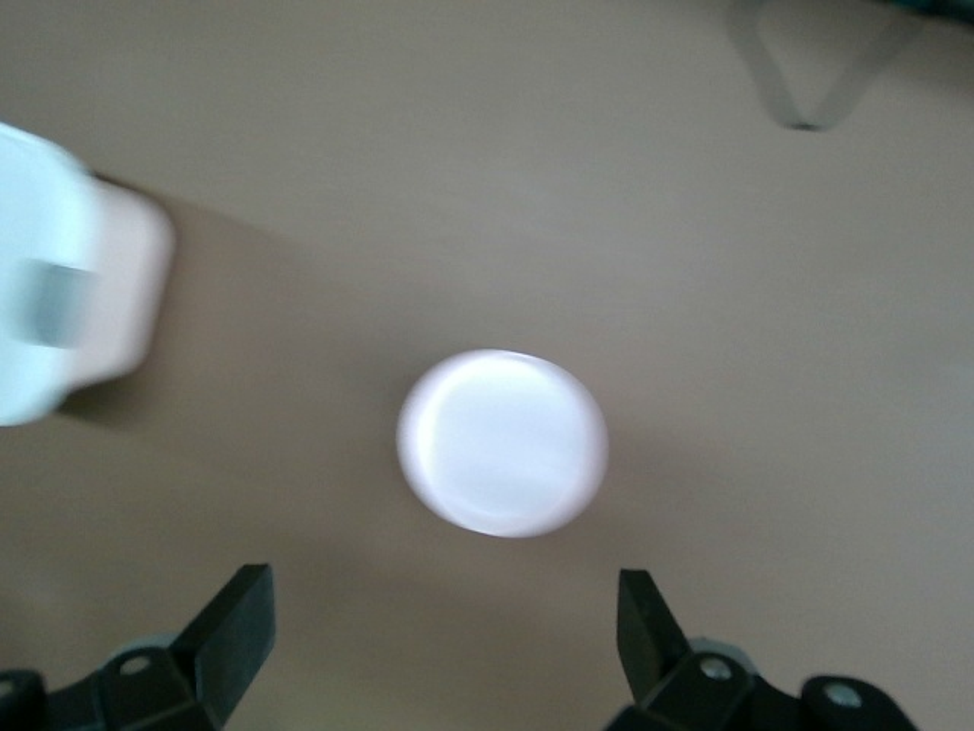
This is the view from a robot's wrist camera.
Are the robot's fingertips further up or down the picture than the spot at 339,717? up
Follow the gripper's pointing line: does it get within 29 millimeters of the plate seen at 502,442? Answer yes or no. no
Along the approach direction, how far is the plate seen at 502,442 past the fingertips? approximately 42.6 centimeters
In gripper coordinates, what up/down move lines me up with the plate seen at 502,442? down 6.4 centimeters
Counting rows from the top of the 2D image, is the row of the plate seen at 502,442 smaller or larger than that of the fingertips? smaller
